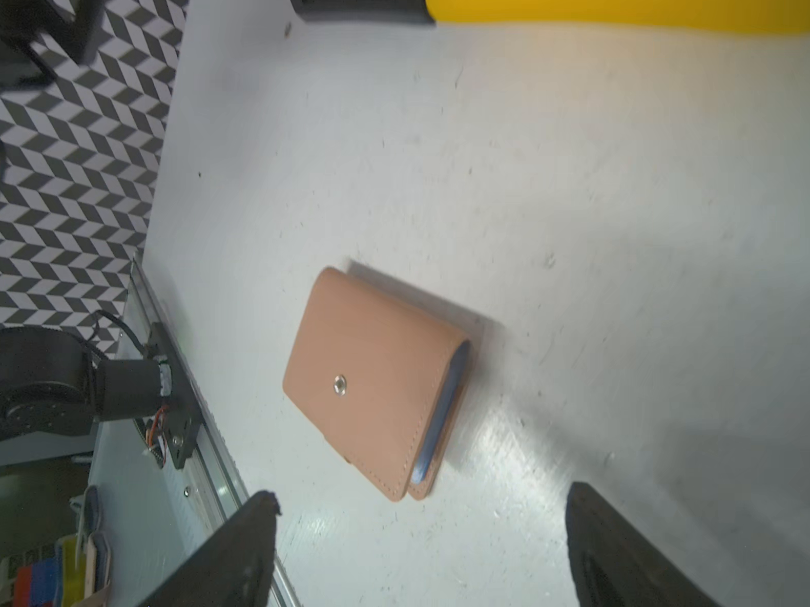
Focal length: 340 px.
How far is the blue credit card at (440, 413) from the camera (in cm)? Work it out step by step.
Physical span ≈ 6.7 cm
Opposite edges: (416, 483), (466, 341)
Span in the image = sqrt((466 - 416)^2 + (483 - 341)^2) = 151 px
Distance from the camera = focal length * physical span / span in the image = 340 * 6.7 / 151 = 15.1 cm
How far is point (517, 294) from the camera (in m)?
0.141
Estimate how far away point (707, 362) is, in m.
0.104
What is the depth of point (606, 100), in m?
0.126
